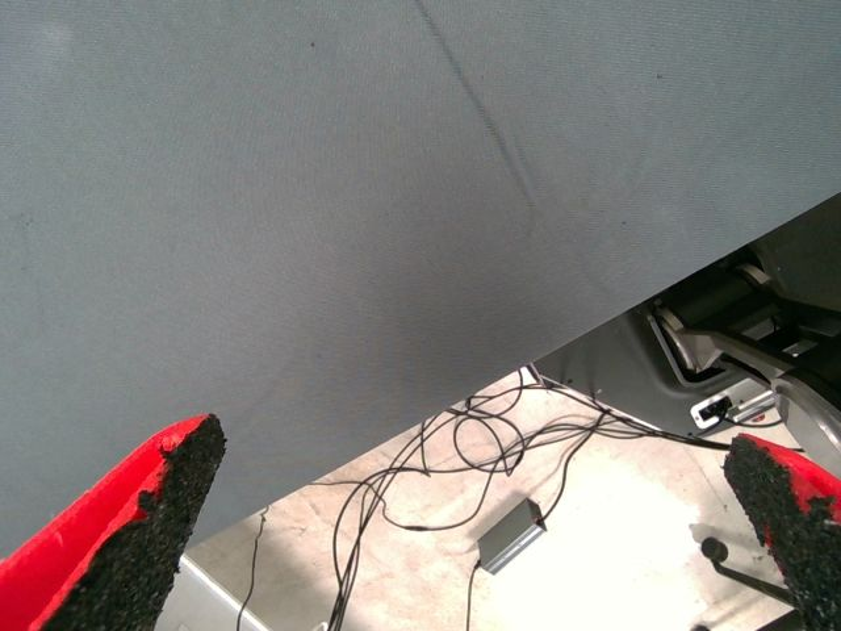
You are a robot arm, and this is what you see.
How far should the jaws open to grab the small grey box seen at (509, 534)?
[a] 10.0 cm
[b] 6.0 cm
[a]
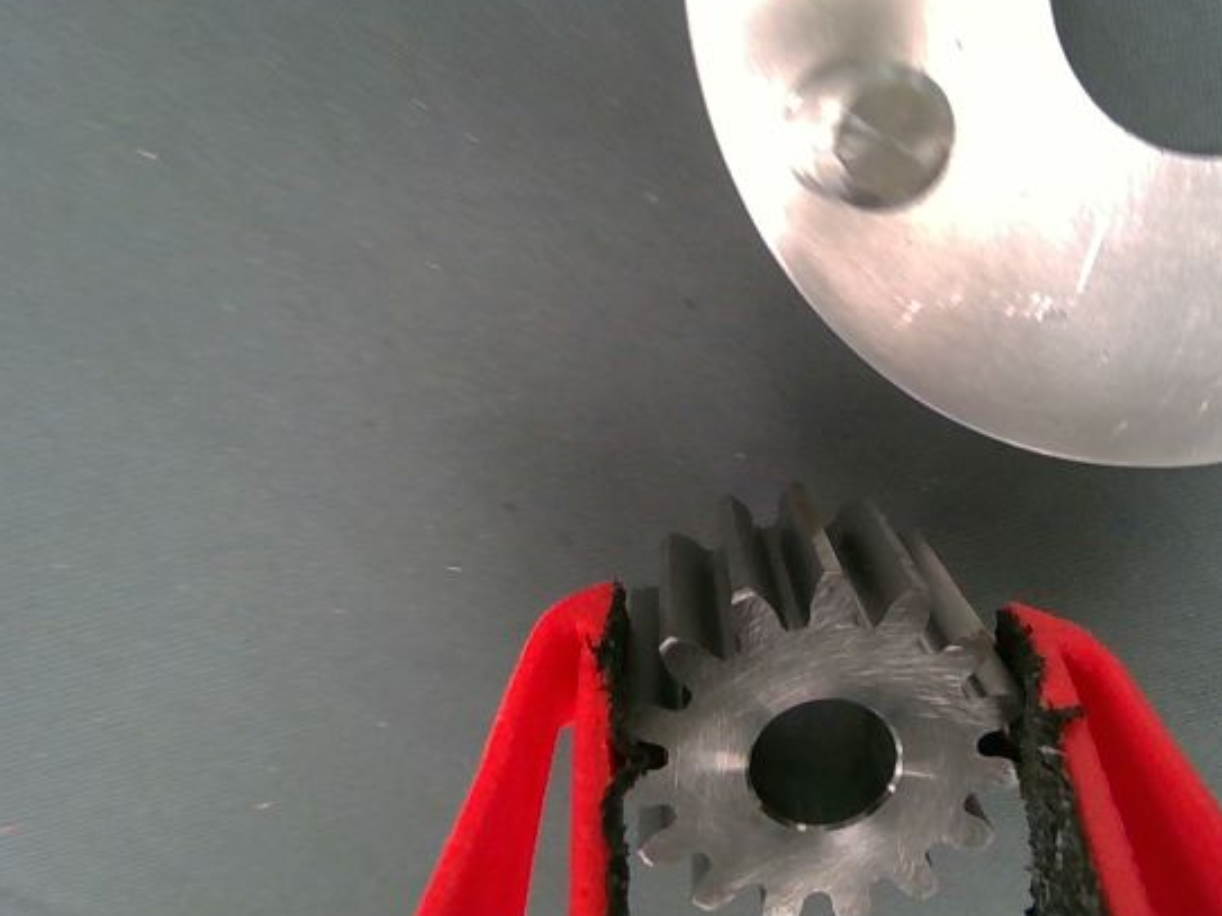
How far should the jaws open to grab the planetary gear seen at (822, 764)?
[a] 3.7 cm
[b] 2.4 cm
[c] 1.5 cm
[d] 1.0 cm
[a]
